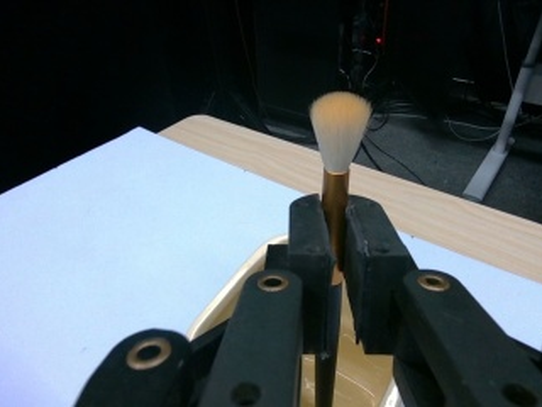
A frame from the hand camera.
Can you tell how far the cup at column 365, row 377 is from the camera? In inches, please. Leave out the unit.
8.7
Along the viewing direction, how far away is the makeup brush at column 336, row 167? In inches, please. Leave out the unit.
3.6
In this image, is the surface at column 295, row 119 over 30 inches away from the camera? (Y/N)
Y
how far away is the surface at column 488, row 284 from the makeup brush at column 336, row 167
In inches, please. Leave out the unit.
9.6
